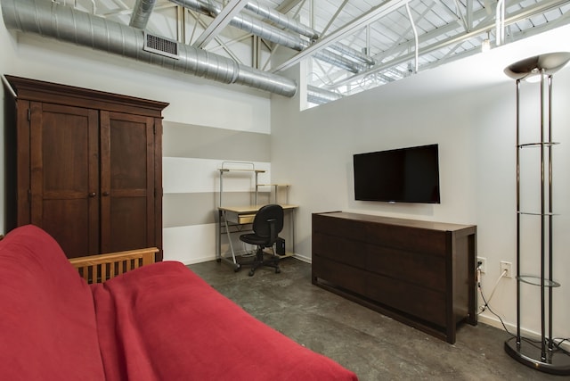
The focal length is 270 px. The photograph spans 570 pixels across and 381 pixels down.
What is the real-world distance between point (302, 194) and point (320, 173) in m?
0.52

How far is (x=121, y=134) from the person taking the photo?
2934mm

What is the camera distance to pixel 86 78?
3338mm

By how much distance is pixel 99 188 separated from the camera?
111 inches

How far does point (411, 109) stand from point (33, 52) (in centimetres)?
428

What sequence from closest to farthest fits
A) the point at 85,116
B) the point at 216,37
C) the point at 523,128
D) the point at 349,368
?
the point at 349,368, the point at 523,128, the point at 85,116, the point at 216,37

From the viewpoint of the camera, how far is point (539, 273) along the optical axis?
2.08 meters

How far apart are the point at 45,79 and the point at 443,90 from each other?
4344mm

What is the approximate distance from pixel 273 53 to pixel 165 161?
8.90ft

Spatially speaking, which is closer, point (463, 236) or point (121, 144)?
point (463, 236)

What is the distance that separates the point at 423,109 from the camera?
279cm

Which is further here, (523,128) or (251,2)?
(251,2)

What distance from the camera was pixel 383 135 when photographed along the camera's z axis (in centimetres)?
318

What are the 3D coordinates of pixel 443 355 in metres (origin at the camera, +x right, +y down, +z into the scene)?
(1.15, 1.20, 1.95)

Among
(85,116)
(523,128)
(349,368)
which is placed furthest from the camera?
(85,116)

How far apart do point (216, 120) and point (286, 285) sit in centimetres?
283

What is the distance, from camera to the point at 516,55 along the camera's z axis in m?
2.13

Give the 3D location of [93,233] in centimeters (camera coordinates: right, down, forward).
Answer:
(-199, 45, 279)

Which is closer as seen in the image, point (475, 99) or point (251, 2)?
point (475, 99)

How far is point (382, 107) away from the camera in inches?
125

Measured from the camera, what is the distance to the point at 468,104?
244cm

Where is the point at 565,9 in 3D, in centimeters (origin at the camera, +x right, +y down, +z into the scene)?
(380, -245, 363)

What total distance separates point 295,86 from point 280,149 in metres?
1.07
